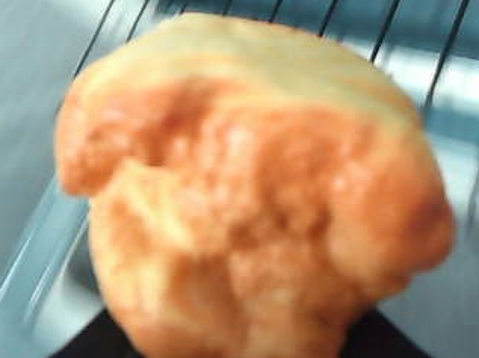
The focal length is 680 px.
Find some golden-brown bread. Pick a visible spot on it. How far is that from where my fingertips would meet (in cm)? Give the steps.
Where the fingertips would meet: at (239, 268), depth ≈ 12.3 cm
Golden-brown bread: at (257, 171), depth ≈ 7.4 cm
Ahead = object depth - fingertip depth = 7.4 - 12.3 = -4.9 cm
Right of the fingertips ≈ 0.2 cm
Down from the fingertips ≈ -2.2 cm
Total distance = sqrt(ahead^2 + right^2 + down^2) = sqrt((-4.9)^2 + 0.2^2 + (-2.2)^2) = 5.4 cm
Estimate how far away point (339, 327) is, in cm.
8.0
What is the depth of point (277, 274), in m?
0.07
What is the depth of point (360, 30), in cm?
29.8
